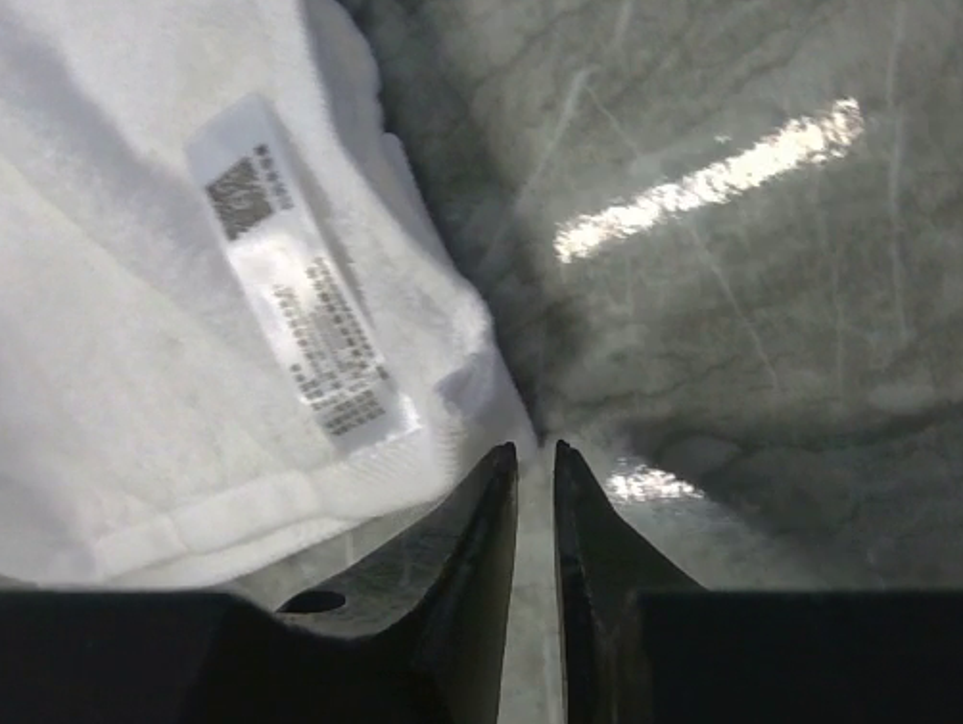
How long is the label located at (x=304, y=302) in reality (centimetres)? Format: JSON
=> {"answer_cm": 8.2}
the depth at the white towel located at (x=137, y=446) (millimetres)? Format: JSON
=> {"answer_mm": 265}
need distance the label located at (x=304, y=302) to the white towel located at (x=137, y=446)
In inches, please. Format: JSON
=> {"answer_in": 5.5}
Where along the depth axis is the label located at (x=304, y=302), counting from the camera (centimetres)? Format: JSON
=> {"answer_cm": 16.9}
